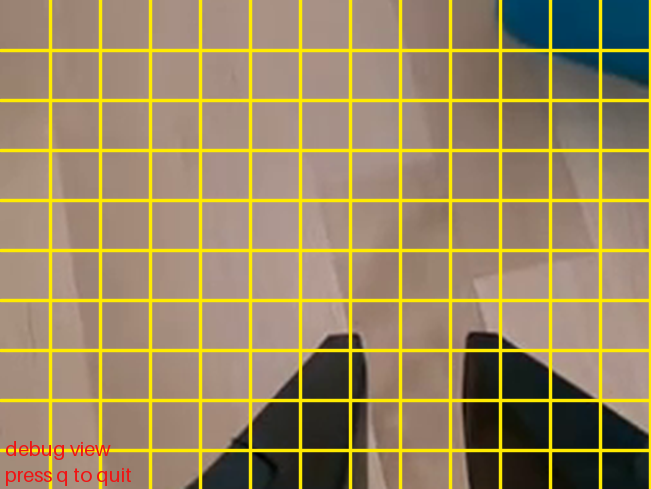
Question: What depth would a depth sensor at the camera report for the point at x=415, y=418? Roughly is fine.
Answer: 29 cm.

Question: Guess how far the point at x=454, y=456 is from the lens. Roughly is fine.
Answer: 28 cm.

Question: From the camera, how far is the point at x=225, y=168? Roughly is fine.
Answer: 31 cm.

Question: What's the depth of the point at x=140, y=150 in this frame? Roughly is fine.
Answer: 32 cm.

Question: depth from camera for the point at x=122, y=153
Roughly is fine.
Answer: 32 cm.

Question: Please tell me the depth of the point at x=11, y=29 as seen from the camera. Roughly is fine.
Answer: 33 cm.

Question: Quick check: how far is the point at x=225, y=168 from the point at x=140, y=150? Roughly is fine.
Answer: 3 cm.

